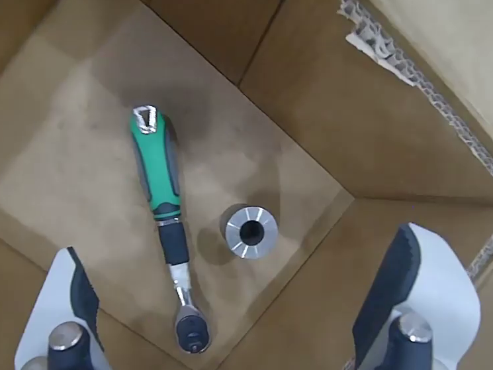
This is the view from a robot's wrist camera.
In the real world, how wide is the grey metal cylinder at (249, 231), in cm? around 4 centimeters
